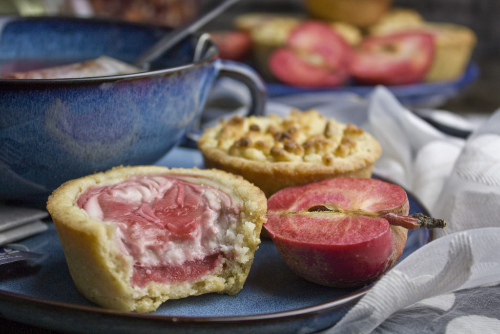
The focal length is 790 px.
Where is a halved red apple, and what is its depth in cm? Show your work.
Pixel: (342, 229)
Endpoints: (267, 230), (444, 226)
Apparent size = √((444 - 267)² + (230 - 226)²) = 177 px
Physical size ≈ 6.1 cm
Distance from the camera = focal length · physical size / apparent size = 790 · 6.1 / 177 = 27.2 cm
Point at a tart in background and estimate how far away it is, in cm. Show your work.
Pixel: (289, 148)
Endpoints: (199, 147), (380, 151)
Apparent size = √((380 - 199)² + (151 - 147)²) = 181 px
Physical size ≈ 7.5 cm
Distance from the camera = focal length · physical size / apparent size = 790 · 7.5 / 181 = 32.7 cm
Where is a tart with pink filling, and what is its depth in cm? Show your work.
Pixel: (158, 233)
Endpoints: (59, 236), (260, 229)
Apparent size = √((260 - 59)² + (236 - 229)²) = 201 px
Physical size ≈ 6.8 cm
Distance from the camera = focal length · physical size / apparent size = 790 · 6.8 / 201 = 26.7 cm
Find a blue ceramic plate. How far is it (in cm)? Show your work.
Pixel: (400, 92)
Endpoints: (268, 93), (476, 77)
Apparent size = √((476 - 268)² + (93 - 77)²) = 209 px
Physical size ≈ 15.1 cm
Distance from the camera = focal length · physical size / apparent size = 790 · 15.1 / 209 = 57.1 cm
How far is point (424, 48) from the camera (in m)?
0.592
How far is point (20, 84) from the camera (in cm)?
28.0
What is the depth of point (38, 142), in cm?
29.3
